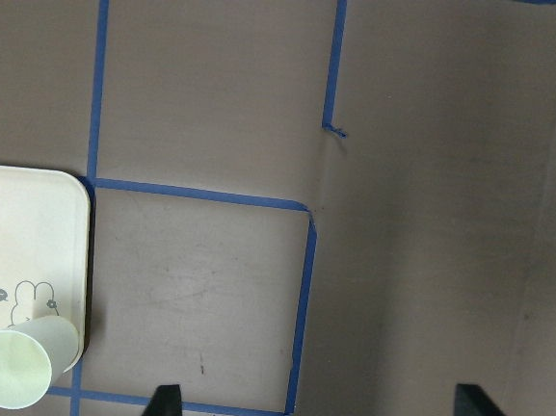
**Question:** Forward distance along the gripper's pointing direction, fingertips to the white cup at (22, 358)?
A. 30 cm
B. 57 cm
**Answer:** A

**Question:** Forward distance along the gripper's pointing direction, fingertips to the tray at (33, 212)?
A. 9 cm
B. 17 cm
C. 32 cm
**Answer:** C

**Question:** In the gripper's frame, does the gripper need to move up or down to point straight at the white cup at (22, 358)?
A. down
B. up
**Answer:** A

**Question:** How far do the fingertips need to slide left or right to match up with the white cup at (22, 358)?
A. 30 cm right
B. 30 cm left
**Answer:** B

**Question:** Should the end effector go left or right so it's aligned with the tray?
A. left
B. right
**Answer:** A

